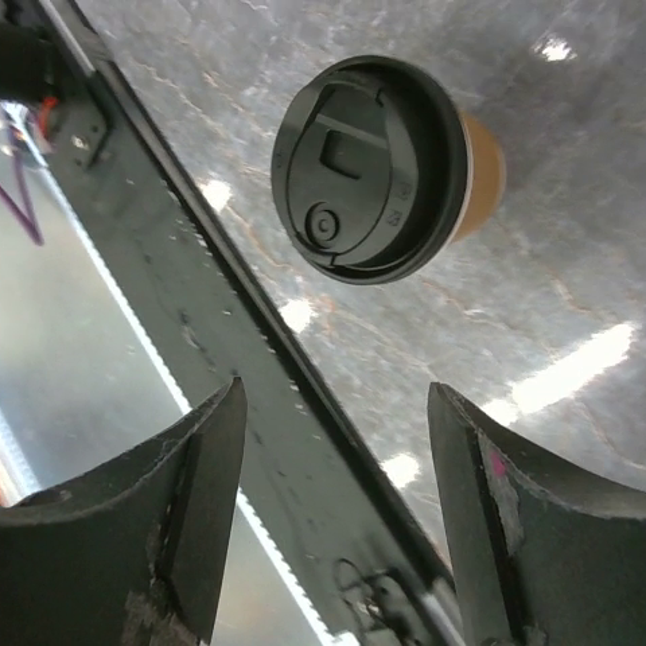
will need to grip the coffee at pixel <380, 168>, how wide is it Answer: Maybe 81 millimeters.
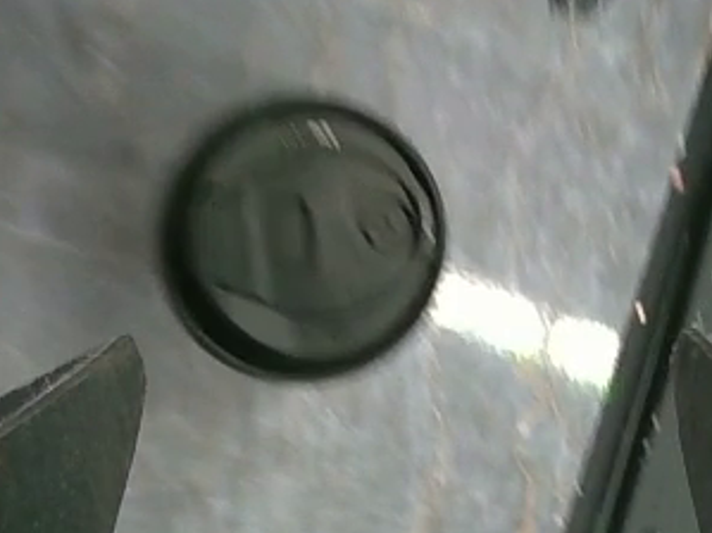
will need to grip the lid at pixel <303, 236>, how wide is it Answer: Maybe 83 millimeters.
